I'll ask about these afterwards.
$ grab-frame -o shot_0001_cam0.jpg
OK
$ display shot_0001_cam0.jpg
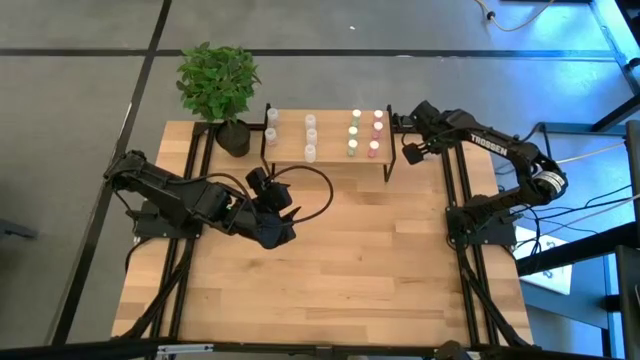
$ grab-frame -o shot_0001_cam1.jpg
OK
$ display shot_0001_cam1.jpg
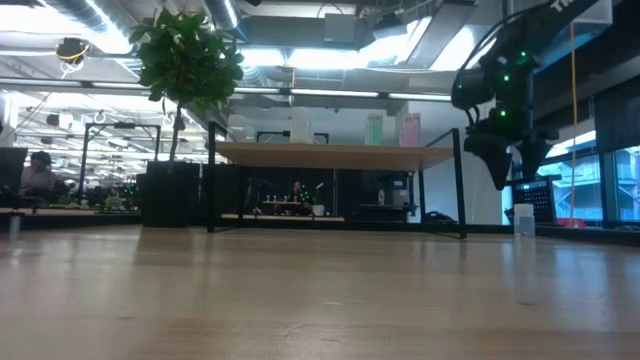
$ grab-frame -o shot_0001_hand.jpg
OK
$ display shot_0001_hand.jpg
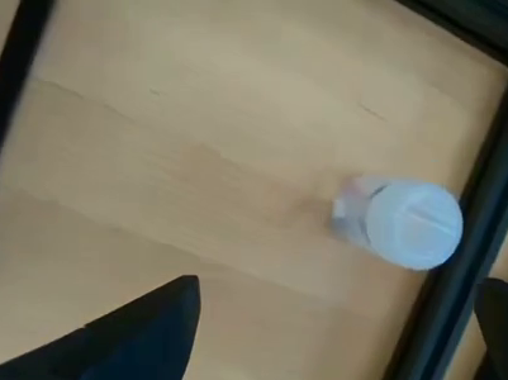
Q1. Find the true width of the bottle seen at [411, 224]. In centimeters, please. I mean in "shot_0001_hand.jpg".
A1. 3.1 cm

